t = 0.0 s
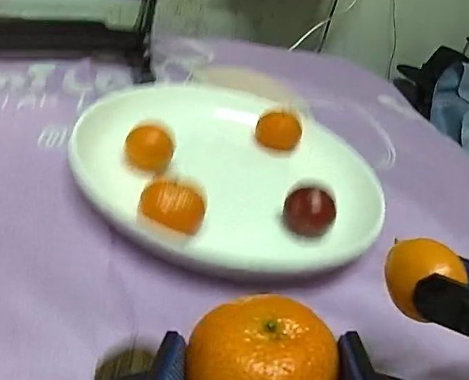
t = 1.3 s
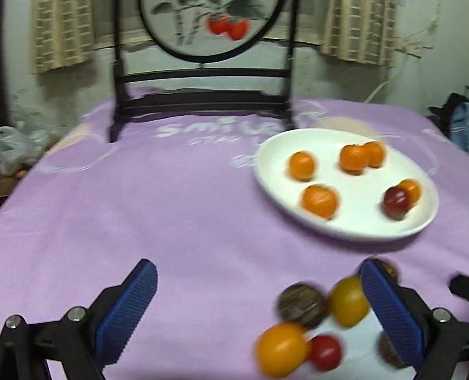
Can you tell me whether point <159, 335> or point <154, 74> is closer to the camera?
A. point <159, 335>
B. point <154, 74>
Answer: A
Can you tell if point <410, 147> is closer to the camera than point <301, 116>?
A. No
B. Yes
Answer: B
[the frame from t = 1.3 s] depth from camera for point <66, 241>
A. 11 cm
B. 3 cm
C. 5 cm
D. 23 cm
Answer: D
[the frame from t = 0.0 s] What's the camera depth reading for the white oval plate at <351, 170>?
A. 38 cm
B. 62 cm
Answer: A
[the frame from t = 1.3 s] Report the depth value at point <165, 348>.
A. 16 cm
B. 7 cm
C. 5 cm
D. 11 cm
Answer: A
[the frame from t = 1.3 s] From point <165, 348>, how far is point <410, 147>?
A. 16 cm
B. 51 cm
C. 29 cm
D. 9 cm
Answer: B
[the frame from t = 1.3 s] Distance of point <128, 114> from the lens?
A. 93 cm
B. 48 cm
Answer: B
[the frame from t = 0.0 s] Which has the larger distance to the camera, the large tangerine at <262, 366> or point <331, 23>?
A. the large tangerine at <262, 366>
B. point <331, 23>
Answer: B
